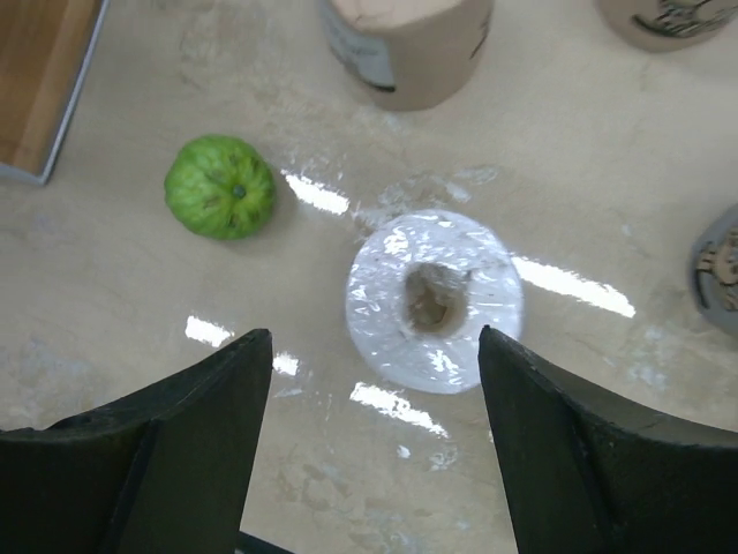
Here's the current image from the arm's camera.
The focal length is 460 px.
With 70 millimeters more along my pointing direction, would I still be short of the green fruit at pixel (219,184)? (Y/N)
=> Y
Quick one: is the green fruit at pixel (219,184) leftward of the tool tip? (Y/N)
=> Y
